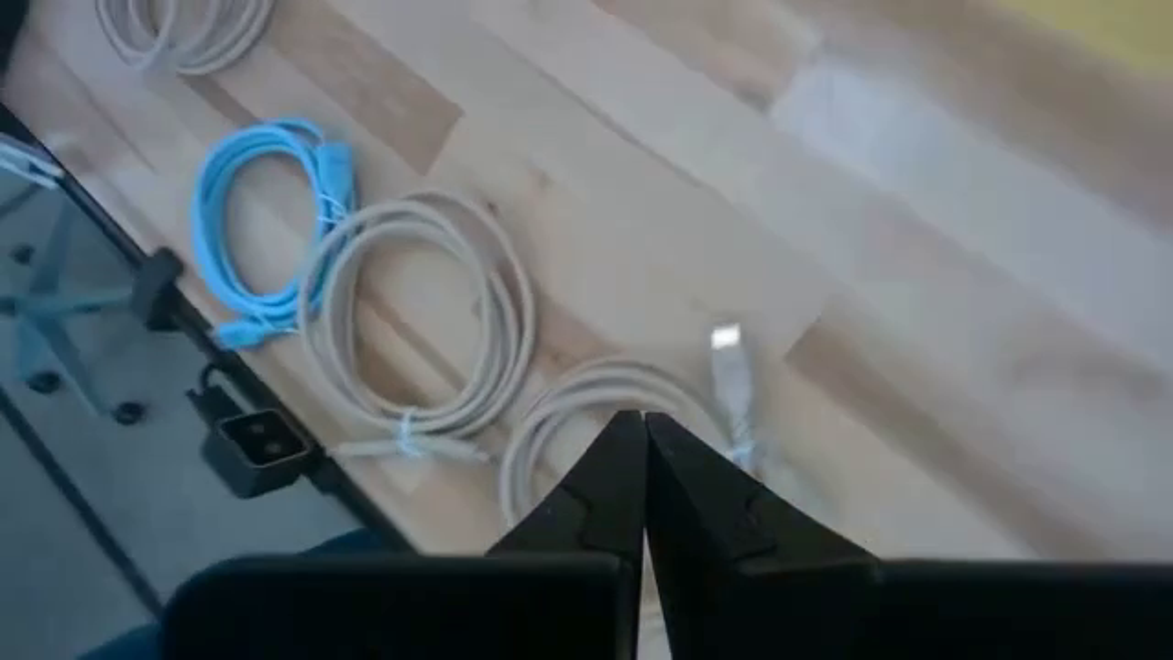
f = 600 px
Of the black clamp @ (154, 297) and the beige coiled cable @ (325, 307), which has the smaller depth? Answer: beige coiled cable
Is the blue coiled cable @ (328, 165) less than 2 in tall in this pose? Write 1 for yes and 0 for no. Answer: 1
